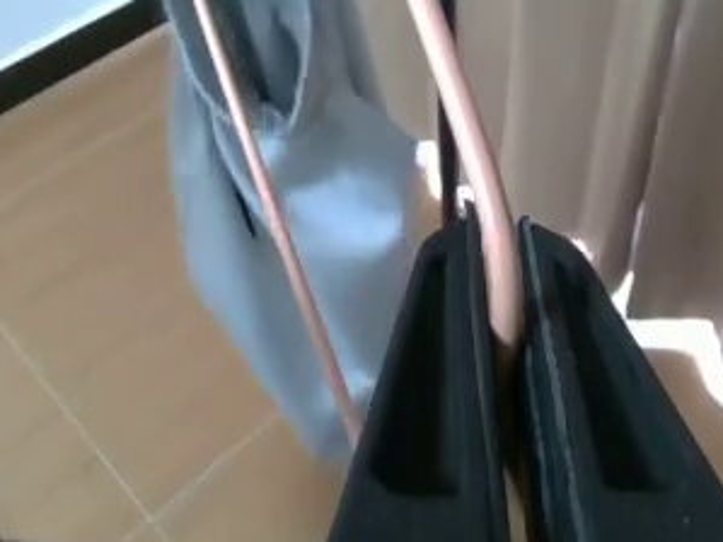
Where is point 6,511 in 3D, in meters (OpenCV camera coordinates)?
(-0.531, 0.364, 1.236)

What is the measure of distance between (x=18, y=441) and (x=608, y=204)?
0.994m

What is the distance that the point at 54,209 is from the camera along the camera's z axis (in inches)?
62.46

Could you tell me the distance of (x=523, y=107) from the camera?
1.098 metres

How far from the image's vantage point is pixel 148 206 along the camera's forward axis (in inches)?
60.97

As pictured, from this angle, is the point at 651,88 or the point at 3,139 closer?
the point at 651,88

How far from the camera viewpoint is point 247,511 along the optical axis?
1.171m

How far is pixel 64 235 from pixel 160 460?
527mm

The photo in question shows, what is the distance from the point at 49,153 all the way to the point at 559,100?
43.41 inches

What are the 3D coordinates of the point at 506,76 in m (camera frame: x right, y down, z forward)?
(0.206, -0.272, 1.089)

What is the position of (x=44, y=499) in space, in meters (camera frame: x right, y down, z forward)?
(-0.475, 0.347, 1.239)

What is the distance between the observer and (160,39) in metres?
1.822

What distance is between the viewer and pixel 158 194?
1566mm

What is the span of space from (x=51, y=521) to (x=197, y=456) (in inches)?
8.99

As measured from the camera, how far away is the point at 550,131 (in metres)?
1.093

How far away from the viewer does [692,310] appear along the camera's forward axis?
1.156 m

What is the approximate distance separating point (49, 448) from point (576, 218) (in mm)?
904

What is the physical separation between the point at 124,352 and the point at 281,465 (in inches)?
14.15

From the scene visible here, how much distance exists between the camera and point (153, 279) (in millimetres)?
1450
